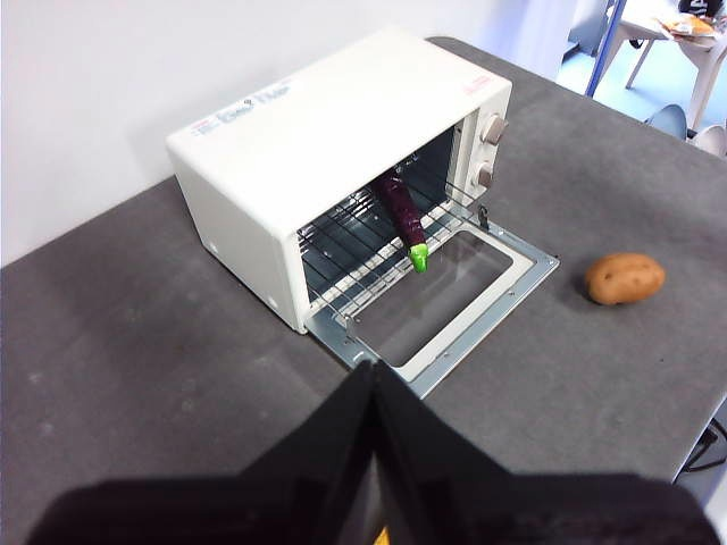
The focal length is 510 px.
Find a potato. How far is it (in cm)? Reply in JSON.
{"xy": [621, 277], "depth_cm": 63.1}
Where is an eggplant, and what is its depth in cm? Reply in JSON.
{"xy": [390, 187], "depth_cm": 62.8}
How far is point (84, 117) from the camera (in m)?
0.683
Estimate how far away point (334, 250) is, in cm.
69.8
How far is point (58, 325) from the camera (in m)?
0.655
